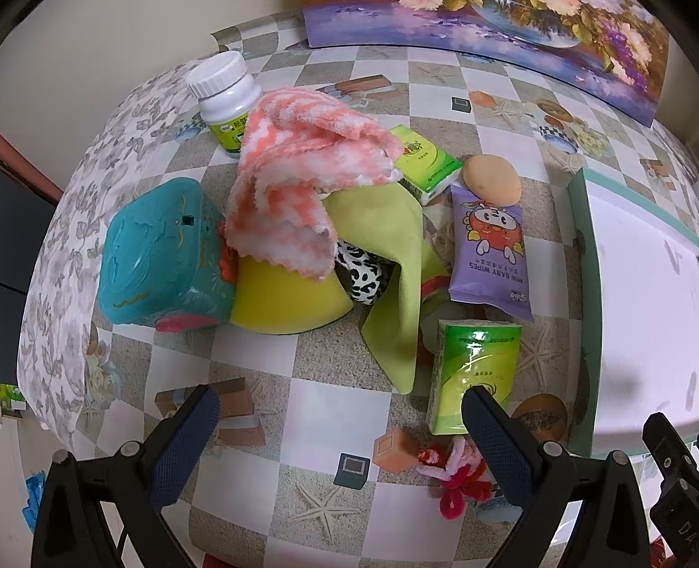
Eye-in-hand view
For my depth test, please say which of the teal plastic toy at (x=154, y=256) and the surface at (x=221, y=112) is the farther object.
The surface at (x=221, y=112), I'd say.
So which is further, the pink-and-white fluffy cloth at (x=294, y=172) or the checkered tablecloth at (x=266, y=359)?
It would be the checkered tablecloth.
Quick one: the white pill bottle at (x=226, y=102) or the red-and-pink pipe-cleaner flower at (x=457, y=475), which is farther out from the camera?
Farther: the white pill bottle
